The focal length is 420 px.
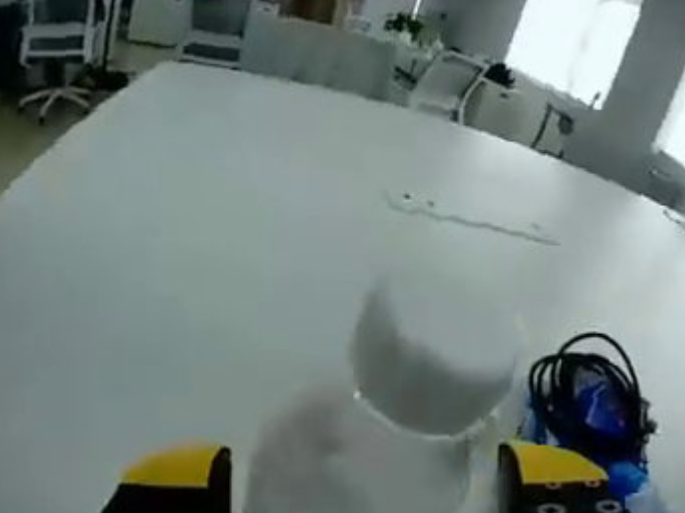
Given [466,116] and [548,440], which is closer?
[548,440]

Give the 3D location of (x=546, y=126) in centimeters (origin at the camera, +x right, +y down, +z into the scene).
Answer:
(170.5, -111.0, 313.9)

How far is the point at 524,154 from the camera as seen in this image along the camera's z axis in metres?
1.066

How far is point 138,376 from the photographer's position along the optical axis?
0.233 metres

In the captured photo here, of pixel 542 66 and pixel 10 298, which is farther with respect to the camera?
pixel 542 66

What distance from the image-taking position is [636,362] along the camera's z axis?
38.8 centimetres

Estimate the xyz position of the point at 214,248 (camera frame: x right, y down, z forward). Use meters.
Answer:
(-0.112, -0.007, 0.359)

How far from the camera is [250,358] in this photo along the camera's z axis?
0.272 meters

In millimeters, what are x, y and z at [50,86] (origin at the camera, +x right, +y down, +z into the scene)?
(-2184, -1262, 2389)

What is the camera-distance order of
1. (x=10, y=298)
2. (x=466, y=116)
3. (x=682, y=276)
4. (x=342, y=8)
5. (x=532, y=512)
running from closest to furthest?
(x=532, y=512)
(x=10, y=298)
(x=682, y=276)
(x=342, y=8)
(x=466, y=116)

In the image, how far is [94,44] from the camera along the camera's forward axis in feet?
7.253

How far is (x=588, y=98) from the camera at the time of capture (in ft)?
9.893

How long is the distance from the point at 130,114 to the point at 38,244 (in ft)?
1.161

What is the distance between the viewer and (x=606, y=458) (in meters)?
0.235

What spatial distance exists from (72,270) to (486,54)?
5.316 m

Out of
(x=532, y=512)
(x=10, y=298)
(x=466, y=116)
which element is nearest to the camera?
(x=532, y=512)

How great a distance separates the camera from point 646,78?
2.321 m

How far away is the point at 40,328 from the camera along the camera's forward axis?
0.232m

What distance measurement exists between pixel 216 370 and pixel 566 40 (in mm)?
4328

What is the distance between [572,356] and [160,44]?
571.7 centimetres

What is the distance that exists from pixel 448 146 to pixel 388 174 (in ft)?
1.040

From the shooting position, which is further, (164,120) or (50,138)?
(50,138)

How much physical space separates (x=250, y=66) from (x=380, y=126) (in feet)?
1.570
